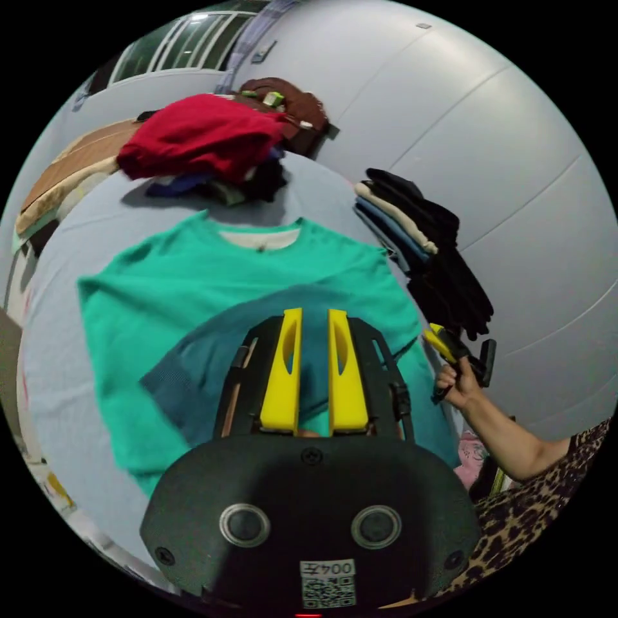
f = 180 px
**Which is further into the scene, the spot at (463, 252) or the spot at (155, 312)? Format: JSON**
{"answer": "spot at (463, 252)"}

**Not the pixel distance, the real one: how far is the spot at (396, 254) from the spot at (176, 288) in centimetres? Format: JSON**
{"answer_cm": 65.5}

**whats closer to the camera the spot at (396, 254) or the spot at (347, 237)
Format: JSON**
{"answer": "spot at (347, 237)"}

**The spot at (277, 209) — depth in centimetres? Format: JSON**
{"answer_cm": 42.4}

